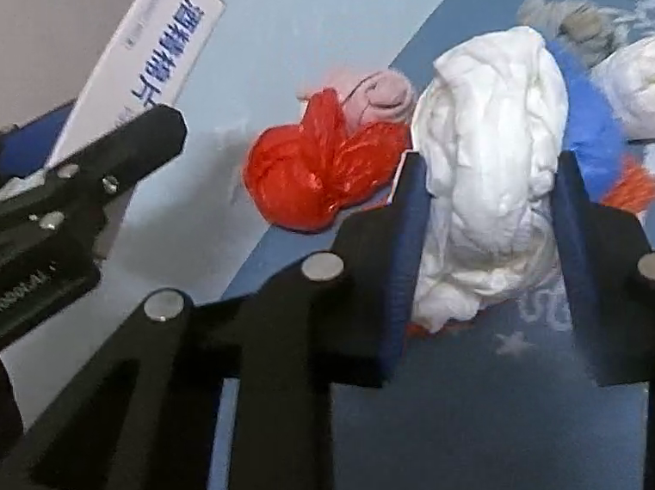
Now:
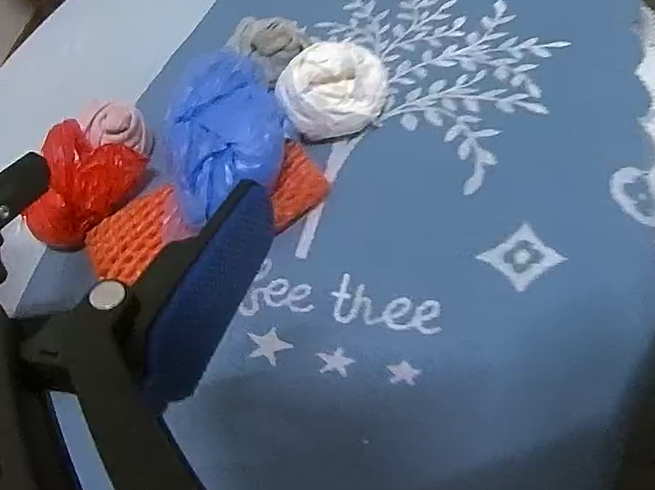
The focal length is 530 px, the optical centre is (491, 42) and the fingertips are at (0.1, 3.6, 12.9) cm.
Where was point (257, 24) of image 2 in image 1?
[561, 6]
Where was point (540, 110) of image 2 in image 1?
out of view
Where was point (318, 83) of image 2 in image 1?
[653, 82]
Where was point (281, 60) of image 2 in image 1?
[593, 49]
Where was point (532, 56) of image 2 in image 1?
out of view
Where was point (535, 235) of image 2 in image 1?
out of view
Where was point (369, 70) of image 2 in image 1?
out of view
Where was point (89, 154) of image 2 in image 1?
[355, 130]
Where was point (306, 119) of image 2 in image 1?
[633, 118]
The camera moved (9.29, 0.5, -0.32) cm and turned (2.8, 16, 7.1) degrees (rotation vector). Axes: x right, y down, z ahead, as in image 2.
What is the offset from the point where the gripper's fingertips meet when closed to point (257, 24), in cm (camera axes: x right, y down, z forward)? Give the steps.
Same point in image 1: (561, 6)
Lens distortion: too large to triangulate
Estimated depth ≈ 28.2 cm
Right of the camera ≈ -13.4 cm
Down from the camera ≈ -1.0 cm
Offset = (right, down, depth) − fingertips = (-13.4, -1.0, 28.2) − (0.1, 3.6, 12.9) = (-13.5, -4.6, 15.3) cm
Would closing now pinch that exact spot? no
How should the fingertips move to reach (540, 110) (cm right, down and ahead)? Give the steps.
Same point in image 1: out of view, so can't triangulate
Estimated depth ≈ 26.7 cm
Right of the camera = (x − centre x) × depth / focal length = (540 − 491) × 26.7 / 530 = 2.5 cm
Down from the camera = (y − centre y) × depth / focal length = (110 − 42) × 26.7 / 530 = 3.4 cm
Offset = (right, down, depth) − fingertips = (2.5, 3.4, 26.7) − (0.1, 3.6, 12.9) = (2.4, -0.2, 13.8) cm
Would closing now pinch that exact spot? no
